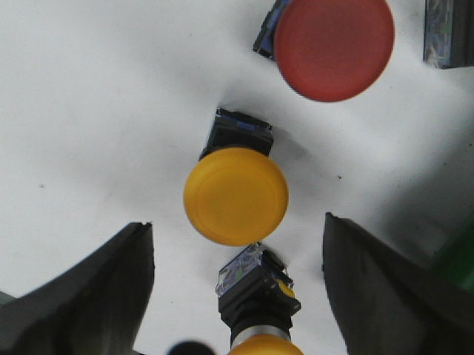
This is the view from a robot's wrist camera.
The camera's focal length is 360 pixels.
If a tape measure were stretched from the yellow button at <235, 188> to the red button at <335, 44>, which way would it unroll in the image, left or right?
Right

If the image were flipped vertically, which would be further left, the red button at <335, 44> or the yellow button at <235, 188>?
The yellow button

